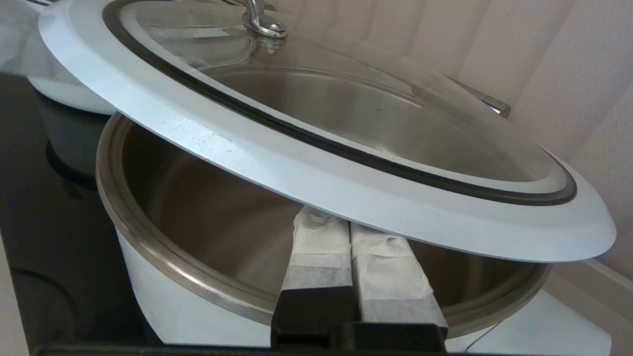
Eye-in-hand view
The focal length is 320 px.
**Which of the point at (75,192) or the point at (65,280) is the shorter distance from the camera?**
point at (65,280)

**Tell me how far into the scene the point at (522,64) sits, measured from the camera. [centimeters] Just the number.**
33.7

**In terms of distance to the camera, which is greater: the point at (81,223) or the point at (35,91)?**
point at (35,91)

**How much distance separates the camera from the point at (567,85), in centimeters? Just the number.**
31.1

